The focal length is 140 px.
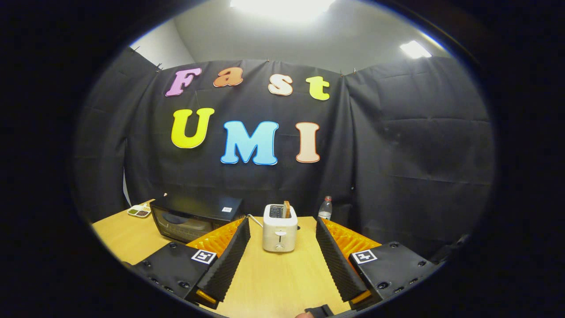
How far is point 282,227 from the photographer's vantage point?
40.5 cm

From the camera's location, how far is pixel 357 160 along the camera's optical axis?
32.65 inches

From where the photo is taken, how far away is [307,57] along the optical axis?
0.924 meters

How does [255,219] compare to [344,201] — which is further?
[344,201]

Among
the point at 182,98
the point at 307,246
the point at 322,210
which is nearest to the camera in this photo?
the point at 307,246

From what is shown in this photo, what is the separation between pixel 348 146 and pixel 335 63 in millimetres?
946

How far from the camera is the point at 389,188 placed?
60.8cm

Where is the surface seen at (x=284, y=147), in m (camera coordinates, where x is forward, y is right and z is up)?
(0.858, -0.015, 0.098)

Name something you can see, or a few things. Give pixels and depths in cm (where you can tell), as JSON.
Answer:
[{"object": "clear plastic bottle", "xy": [325, 208]}, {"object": "white pop-up toaster", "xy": [280, 227], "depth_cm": 40.5}, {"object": "wooden table", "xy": [273, 274]}, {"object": "small white dish", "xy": [140, 211]}, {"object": "black toaster oven", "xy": [194, 217]}]

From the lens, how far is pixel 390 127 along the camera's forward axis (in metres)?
0.631

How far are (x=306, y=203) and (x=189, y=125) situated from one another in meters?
0.973

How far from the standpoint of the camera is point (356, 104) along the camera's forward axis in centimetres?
86.2

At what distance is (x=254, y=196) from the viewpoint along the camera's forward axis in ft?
2.695

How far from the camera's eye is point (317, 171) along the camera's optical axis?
0.902 metres

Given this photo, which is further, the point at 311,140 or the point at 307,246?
the point at 311,140

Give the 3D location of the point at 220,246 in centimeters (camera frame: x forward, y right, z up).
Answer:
(8.3, -5.2, -7.6)

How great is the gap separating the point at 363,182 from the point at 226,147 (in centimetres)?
85.2

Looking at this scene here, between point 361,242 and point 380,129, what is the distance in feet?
2.780
